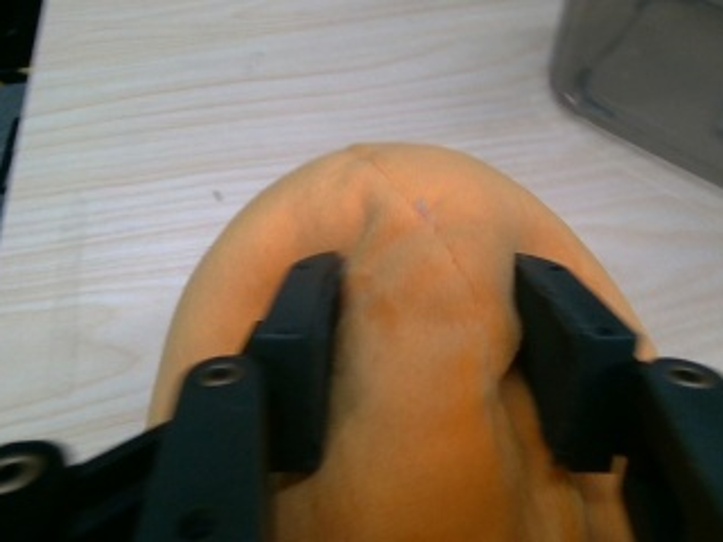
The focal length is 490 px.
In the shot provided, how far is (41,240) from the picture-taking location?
210 millimetres

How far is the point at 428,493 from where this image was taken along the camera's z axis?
78 millimetres

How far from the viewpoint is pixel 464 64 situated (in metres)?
0.241

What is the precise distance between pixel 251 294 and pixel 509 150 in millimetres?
150

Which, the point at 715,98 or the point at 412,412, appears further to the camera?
the point at 715,98

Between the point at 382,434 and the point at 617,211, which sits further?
the point at 617,211

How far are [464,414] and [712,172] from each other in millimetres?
193

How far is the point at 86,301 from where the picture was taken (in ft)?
0.641

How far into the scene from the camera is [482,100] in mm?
229

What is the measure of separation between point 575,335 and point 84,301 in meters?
0.186

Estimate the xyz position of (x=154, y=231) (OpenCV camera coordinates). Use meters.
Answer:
(-0.086, -0.016, 0.207)

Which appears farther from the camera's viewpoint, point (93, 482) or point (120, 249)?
point (120, 249)

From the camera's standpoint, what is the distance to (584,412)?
7.5 cm

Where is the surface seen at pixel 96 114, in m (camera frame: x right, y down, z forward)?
(-0.127, -0.075, 0.240)

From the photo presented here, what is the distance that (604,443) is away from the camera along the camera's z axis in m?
0.077

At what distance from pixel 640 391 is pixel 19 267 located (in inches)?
8.89

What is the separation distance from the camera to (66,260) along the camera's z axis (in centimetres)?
20.4

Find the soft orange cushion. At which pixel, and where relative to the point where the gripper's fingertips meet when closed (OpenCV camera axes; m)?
(414, 247), offset (-0.004, -0.012, -0.015)
